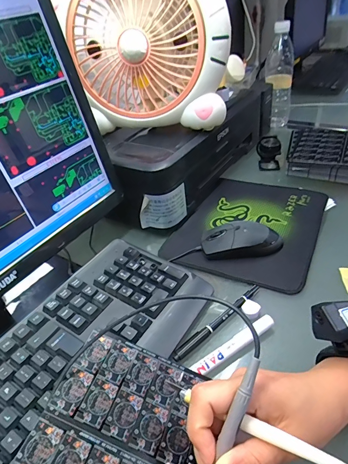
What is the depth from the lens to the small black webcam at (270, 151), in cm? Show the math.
Edge pixels: (268, 136), (268, 171)
Physical size across the line of sight: about 7.4 cm
Apparent size = 171 - 136 = 35 px
Focal length: about 320 px
Distance = focal length * physical size / apparent size = 320 * 7.4 / 35 = 67.7 cm
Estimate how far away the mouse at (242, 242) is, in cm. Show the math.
Edge pixels: (200, 243), (281, 237)
Physical size across the line of sight: about 11.8 cm
Apparent size = sqrt((281 - 200)^2 + (243 - 237)^2) = 81 px
Distance = focal length * physical size / apparent size = 320 * 11.8 / 81 = 46.6 cm
